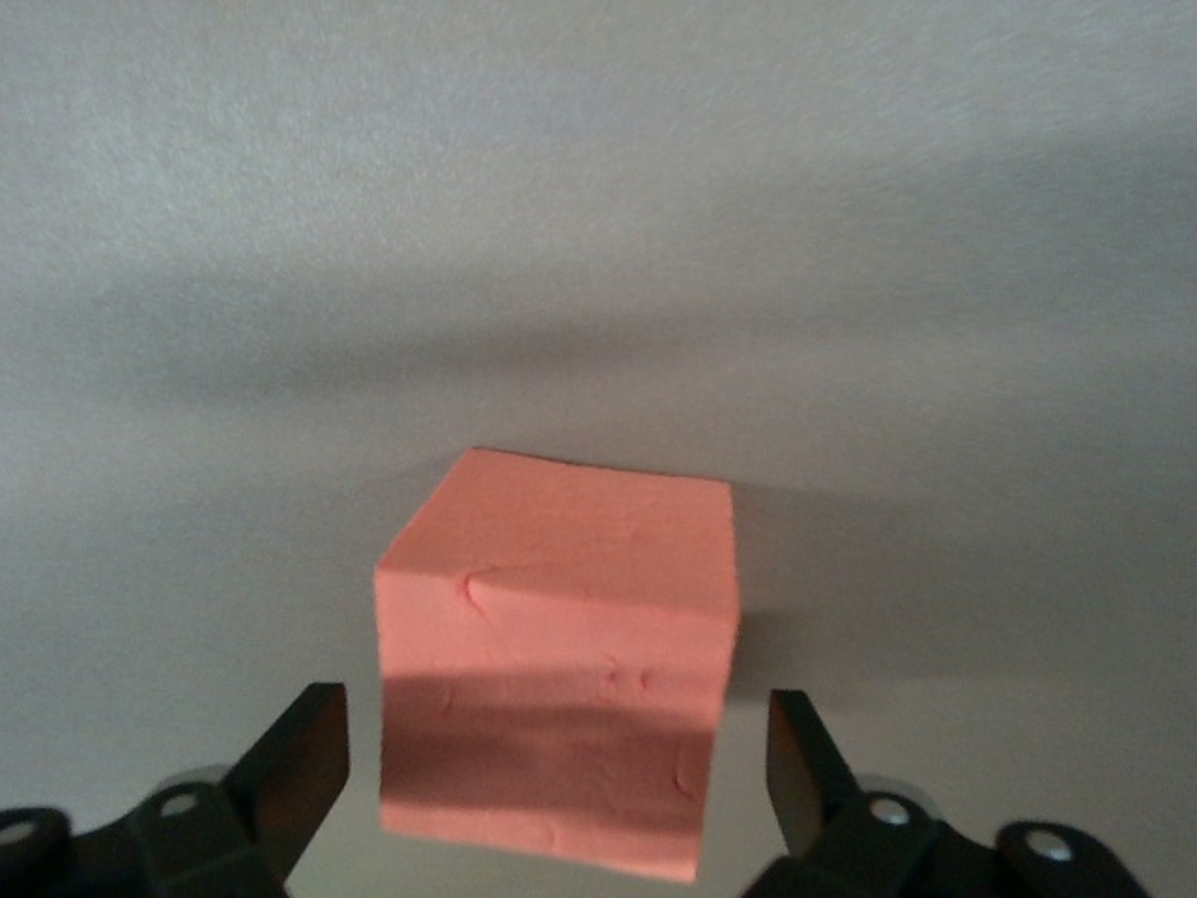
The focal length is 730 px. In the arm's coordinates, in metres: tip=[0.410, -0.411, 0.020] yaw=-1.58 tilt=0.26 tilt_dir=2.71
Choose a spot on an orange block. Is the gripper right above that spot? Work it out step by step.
Orange block: pixel (558, 599)
Going straight down, the gripper lands at: (558, 731)
Offset right in the picture ≈ 0.009 m
Offset up in the picture ≈ 0.054 m
Picture right, in the arm's axes = (cos(yaw), sin(yaw)) = (cos(-1.58), sin(-1.58)) = (-0.009, -1.000)
Picture up, in the arm's axes = (-sin(yaw), cos(yaw)) = (1.000, -0.009)
Move = offset right * picture right + offset up * picture up = 0.009 * (-0.009, -1.000) + 0.054 * (1.000, -0.009) = (0.054, -0.009) m
New position = tip + move = (0.410, -0.411) + (0.054, -0.009) = (0.464, -0.420) m
Length of the move = sqrt(0.054^2 + (-0.009)^2) = 0.055 m
Lined up (within 0.02 m)? 0.055 >= 0.02, so no
